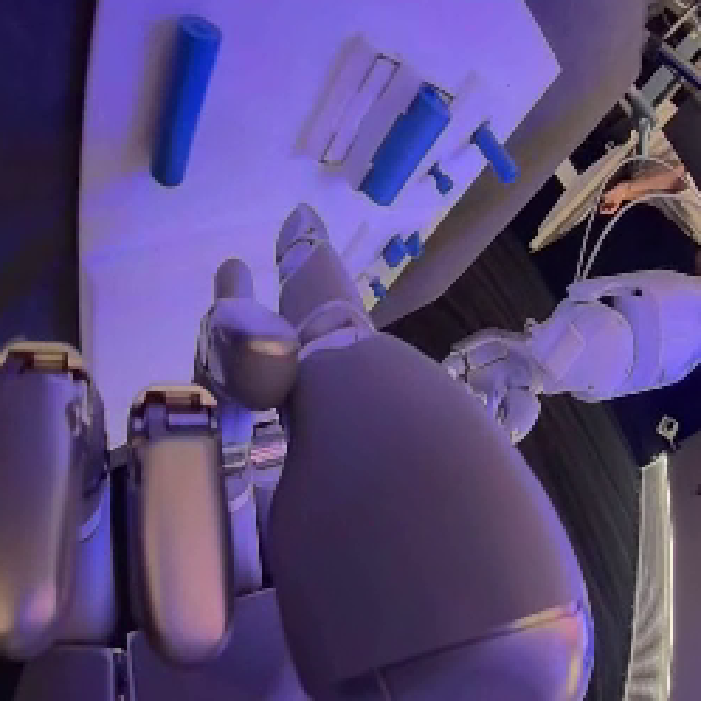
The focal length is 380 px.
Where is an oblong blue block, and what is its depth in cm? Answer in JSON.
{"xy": [406, 139], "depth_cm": 18.3}
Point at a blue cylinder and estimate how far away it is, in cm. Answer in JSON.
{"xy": [184, 97], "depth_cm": 10.4}
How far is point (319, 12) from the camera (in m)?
0.12
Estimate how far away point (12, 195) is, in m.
0.10
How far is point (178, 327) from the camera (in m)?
0.24
